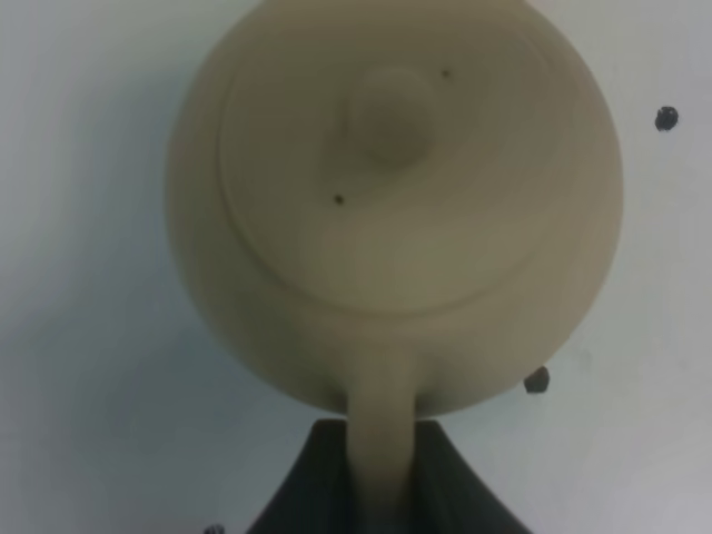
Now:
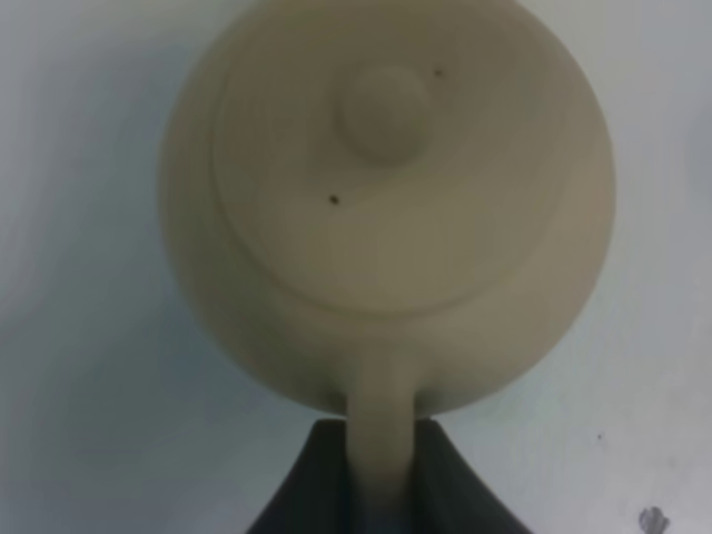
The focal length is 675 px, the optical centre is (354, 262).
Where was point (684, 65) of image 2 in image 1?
out of view
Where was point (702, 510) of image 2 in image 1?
out of view
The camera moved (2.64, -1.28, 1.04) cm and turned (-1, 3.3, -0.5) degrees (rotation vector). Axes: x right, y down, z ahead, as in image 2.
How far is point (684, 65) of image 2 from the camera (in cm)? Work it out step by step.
Same point in image 1: out of view, so can't triangulate
Depth ≈ 19.9 cm
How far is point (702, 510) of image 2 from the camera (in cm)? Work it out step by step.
Same point in image 1: out of view, so can't triangulate
Depth ≈ 18.8 cm
